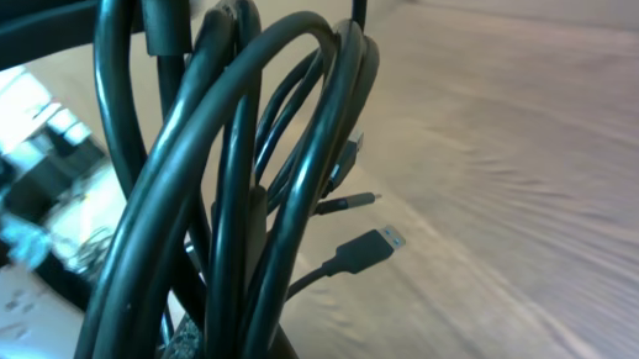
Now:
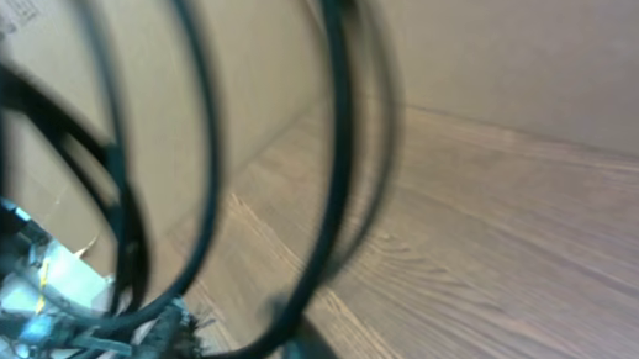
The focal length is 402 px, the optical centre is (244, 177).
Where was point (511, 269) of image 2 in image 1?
[626, 179]
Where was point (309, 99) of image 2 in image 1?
[374, 14]
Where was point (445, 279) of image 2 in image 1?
[542, 190]
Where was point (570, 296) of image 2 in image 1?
out of view
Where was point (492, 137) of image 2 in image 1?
[606, 40]
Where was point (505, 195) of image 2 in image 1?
[620, 102]
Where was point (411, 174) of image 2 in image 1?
[499, 85]
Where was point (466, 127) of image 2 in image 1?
[571, 32]
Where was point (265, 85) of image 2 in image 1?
out of view
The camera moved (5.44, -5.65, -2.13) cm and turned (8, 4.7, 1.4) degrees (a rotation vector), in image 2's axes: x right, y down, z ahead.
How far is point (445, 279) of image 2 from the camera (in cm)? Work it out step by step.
Same point in image 1: (542, 190)
Lens distortion: small
Without the rotation = (542, 190) rotated by (-8, -4.7, -1.4) degrees = (498, 238)
Shift in x = 498 − 445 = 53 px
Pixels from centre = 498 − 244 = 254 px
Depth = (focal length × move right − pixels from centre × move ahead) / shift = (402 × 5.44 − 254 × (-2.13)) / 53 = (2186.88 − (-541.02)) / 53 = 2727.9 / 53 = 51.5 cm
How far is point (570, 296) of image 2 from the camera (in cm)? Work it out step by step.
Same point in image 1: out of view, so can't triangulate
Depth by eye ≈ 41.8 cm
